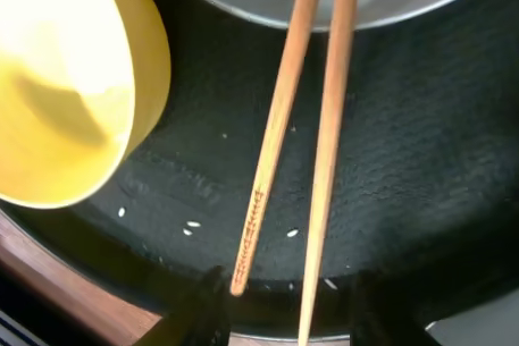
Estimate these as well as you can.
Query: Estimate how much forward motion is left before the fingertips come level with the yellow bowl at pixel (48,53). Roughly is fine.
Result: 5 in.
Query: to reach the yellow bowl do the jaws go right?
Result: No.
